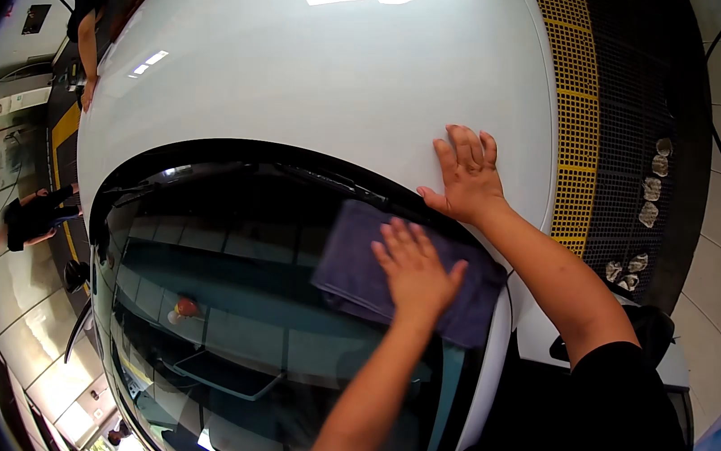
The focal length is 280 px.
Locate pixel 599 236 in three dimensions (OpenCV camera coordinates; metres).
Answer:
(1.361, 0.071, 1.154)

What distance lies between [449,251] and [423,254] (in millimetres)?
47

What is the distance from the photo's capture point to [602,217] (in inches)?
43.73

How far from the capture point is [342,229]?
445 millimetres

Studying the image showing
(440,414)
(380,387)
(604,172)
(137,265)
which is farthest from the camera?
(604,172)

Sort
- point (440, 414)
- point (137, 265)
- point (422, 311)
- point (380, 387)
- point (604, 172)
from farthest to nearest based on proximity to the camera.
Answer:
point (604, 172)
point (137, 265)
point (440, 414)
point (422, 311)
point (380, 387)

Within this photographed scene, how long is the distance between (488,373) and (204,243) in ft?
3.974

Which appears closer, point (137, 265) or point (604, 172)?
point (137, 265)

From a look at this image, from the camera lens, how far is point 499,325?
1.436 feet

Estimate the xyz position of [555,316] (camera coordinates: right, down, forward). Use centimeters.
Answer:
(22.8, 10.9, 25.5)

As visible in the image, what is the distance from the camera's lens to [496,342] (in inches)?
17.15

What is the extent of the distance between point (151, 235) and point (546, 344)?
1513mm

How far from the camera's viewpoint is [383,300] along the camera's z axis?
44.8cm

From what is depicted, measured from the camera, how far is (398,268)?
429mm

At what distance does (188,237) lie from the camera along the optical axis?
1117 millimetres

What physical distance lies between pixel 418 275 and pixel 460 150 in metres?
0.199

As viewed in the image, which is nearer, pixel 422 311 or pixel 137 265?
pixel 422 311

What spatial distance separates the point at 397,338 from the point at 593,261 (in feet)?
5.124

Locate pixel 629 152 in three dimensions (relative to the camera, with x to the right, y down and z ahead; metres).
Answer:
(1.445, -0.389, 0.923)

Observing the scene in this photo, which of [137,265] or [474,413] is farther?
[137,265]

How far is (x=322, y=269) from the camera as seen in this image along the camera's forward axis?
0.441m

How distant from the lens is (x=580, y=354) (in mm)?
200

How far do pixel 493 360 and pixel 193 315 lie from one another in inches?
28.63
